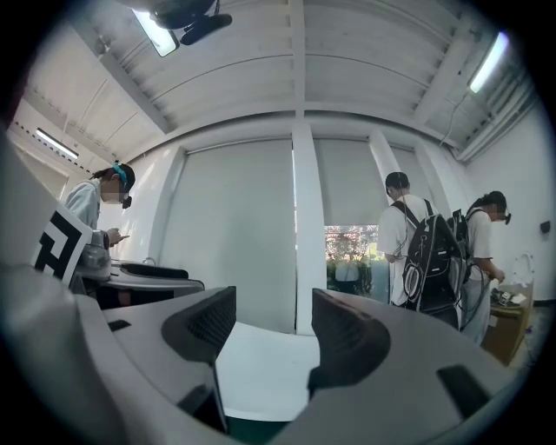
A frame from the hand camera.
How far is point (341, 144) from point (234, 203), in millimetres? 1426 mm
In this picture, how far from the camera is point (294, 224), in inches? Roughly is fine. 46 in
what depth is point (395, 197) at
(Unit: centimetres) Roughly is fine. 75 cm
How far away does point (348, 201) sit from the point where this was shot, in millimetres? 1170 mm
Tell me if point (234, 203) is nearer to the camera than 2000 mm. yep
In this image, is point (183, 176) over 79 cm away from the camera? yep
